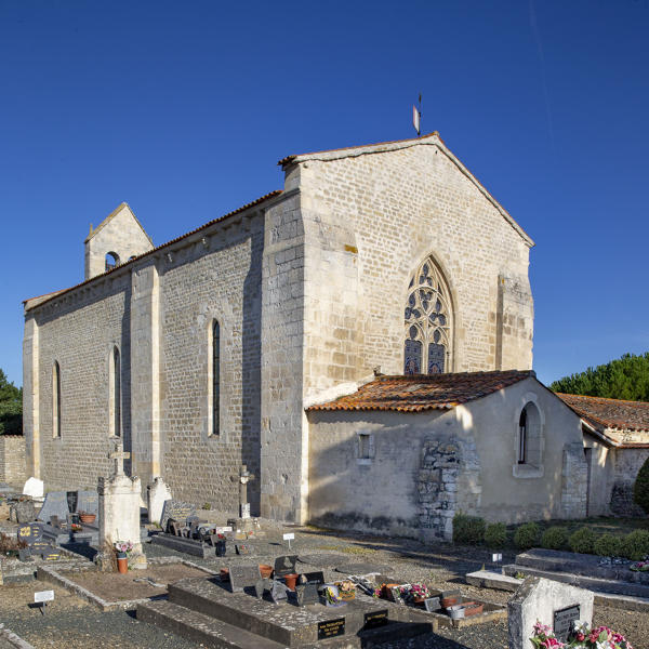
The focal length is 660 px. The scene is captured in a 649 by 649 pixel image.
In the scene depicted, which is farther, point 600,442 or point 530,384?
point 600,442

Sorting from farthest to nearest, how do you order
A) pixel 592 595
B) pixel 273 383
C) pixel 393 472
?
pixel 273 383, pixel 393 472, pixel 592 595

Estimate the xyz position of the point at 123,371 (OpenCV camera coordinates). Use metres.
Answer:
(-7.27, 1.71, 24.02)

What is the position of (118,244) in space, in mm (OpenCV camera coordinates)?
(-9554, -3686, 30719)

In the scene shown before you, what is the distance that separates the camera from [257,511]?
17.2m

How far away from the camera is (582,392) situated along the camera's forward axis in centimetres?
3177

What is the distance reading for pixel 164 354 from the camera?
848 inches

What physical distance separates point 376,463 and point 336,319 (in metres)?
3.91

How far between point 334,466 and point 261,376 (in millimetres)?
3236

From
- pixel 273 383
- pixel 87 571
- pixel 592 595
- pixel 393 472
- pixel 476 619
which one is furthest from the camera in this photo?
pixel 273 383

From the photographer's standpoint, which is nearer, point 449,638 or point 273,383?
point 449,638

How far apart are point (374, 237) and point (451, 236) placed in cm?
333

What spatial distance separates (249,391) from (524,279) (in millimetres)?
10301

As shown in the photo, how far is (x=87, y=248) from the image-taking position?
98.5ft

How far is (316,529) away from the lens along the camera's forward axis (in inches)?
600

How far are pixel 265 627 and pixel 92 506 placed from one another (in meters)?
11.2

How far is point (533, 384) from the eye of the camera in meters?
15.1

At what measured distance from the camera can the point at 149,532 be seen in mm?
14156

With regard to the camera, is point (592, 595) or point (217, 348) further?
point (217, 348)

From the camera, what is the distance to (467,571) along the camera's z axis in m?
10.6

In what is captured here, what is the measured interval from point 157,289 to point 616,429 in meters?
14.9

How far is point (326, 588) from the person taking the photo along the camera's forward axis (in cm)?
769

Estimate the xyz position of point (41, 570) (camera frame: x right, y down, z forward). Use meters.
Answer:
(-4.46, 3.88, 10.45)
